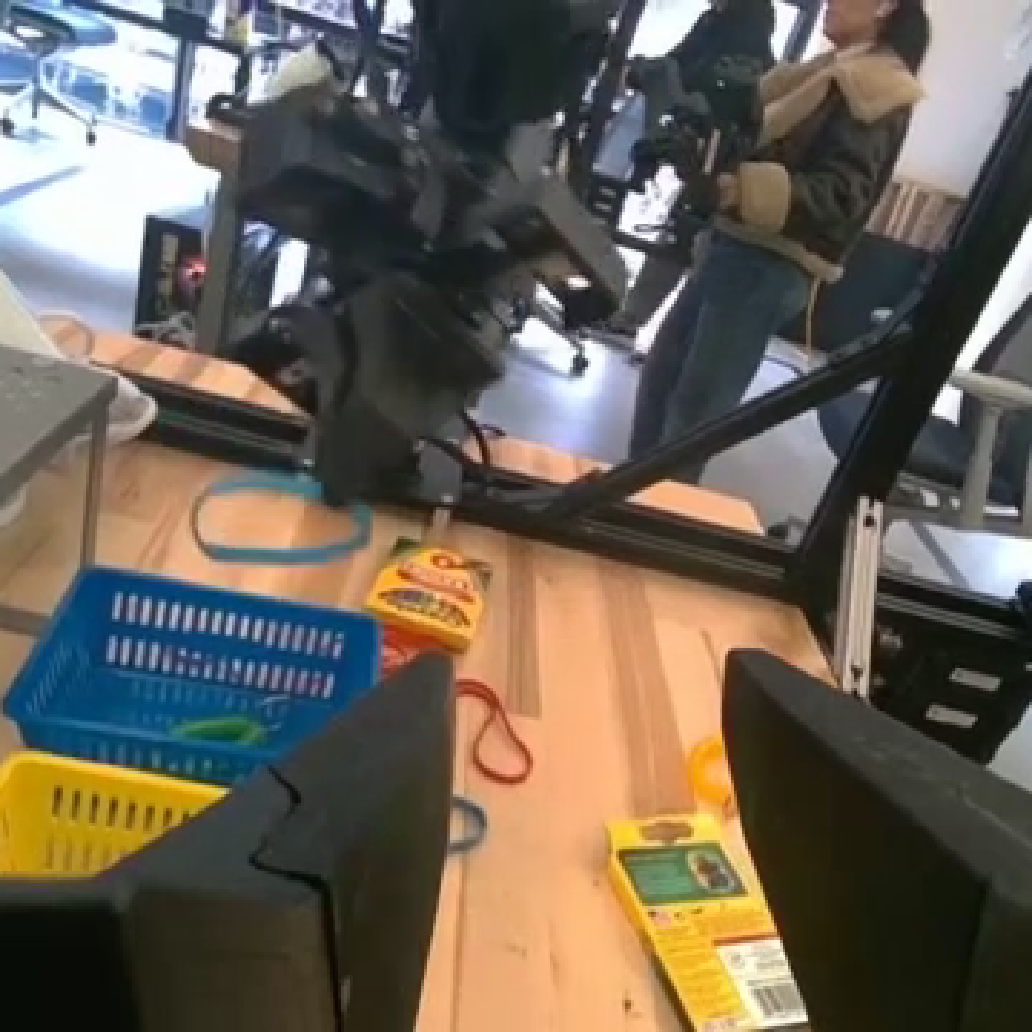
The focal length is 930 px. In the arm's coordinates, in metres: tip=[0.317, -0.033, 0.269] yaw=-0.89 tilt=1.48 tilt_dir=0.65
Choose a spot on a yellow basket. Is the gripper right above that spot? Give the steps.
Yellow basket: at (67, 815)
Going straight down, the gripper lands: below the picture
Gap right in the picture ≈ -0.125 m
Gap up in the picture ≈ 0.185 m
Picture right, in the arm's axes = (cos(yaw), sin(yaw)) = (cos(-0.89), sin(-0.89)) = (0.629, -0.777)
Picture up, in the arm's axes = (-sin(yaw), cos(yaw)) = (0.777, 0.629)
Move = gap right · picture right + gap up · picture up = -0.125 · (0.629, -0.777) + 0.185 · (0.777, 0.629) = (0.065, 0.213) m
Target = tip + move = (0.317, -0.033) + (0.065, 0.213) = (0.382, 0.180) m
Distance to move = √(0.065² + 0.213²) = 0.223 m
Lined up (within 0.02 m)? 0.223 ≥ 0.02, so no
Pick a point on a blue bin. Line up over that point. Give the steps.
Blue bin: at (161, 655)
Going straight down, the gripper lands: below the picture
Gap right in the picture ≈ -0.130 m
Gap up in the picture ≈ 0.313 m
Picture right, in the arm's axes = (cos(yaw), sin(yaw)) = (cos(-0.89), sin(-0.89)) = (0.629, -0.777)
Picture up, in the arm's axes = (-sin(yaw), cos(yaw)) = (0.777, 0.629)
Move = gap right · picture right + gap up · picture up = -0.130 · (0.629, -0.777) + 0.313 · (0.777, 0.629) = (0.161, 0.298) m
Target = tip + move = (0.317, -0.033) + (0.161, 0.298) = (0.478, 0.265) m
Distance to move = √(0.161² + 0.298²) = 0.339 m
Lined up before the move (within 0.02 m)? 0.339 ≥ 0.02, so no
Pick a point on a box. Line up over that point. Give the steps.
Box: at (692, 904)
Going straight down, the gripper lands: below the picture
Gap right in the picture ≈ 0.152 m
Gap up in the picture ≈ 0.234 m
Picture right, in the arm's axes = (cos(yaw), sin(yaw)) = (cos(-0.89), sin(-0.89)) = (0.629, -0.777)
Picture up, in the arm's axes = (-sin(yaw), cos(yaw)) = (0.777, 0.629)
Move = gap right · picture right + gap up · picture up = 0.152 · (0.629, -0.777) + 0.234 · (0.777, 0.629) = (0.277, 0.029) m
Target = tip + move = (0.317, -0.033) + (0.277, 0.029) = (0.594, -0.004) m
Distance to move = √(0.277² + 0.029²) = 0.279 m
Lined up before the move (within 0.02 m)? 0.279 ≥ 0.02, so no
